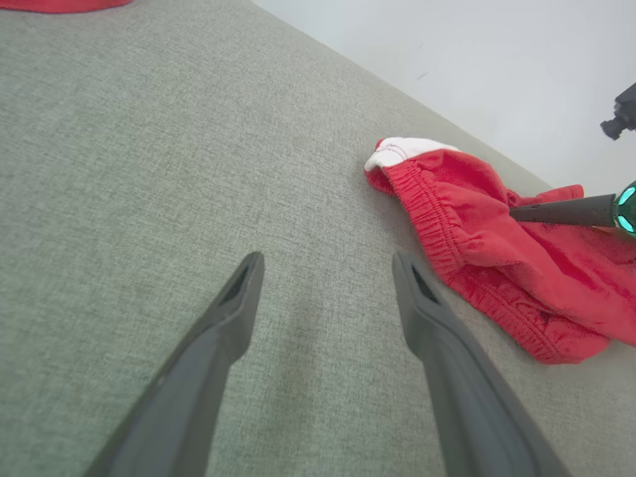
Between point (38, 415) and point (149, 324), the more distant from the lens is point (149, 324).
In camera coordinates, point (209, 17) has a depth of 239 millimetres.
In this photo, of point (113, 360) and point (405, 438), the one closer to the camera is point (113, 360).
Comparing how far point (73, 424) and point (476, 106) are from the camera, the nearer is point (73, 424).
